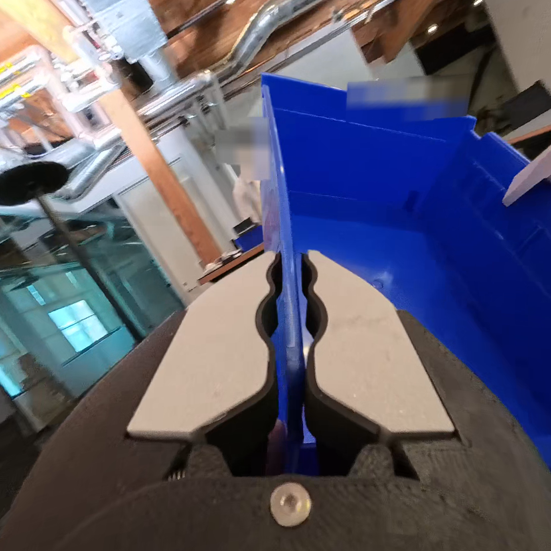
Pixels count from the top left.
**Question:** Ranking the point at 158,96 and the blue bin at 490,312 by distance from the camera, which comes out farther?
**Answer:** the point at 158,96

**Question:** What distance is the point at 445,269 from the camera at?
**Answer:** 29.0 centimetres

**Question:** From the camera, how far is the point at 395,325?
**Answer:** 8.6 centimetres

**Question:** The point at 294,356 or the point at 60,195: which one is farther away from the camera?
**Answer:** the point at 60,195

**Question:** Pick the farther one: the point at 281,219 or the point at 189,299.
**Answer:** the point at 189,299

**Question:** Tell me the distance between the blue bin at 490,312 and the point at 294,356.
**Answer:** 22.6 centimetres

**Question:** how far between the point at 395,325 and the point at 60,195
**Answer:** 417.1 centimetres

